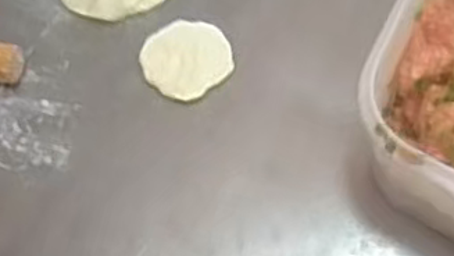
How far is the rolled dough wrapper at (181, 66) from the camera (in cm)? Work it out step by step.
Edges: (138, 61), (234, 61)
Actual size ≈ 6.2 cm
Apparent size = 234 - 138 = 96 px
Focal length ≈ 850 px
Distance = focal length * actual size / apparent size = 850 * 6.2 / 96 = 54.9 cm
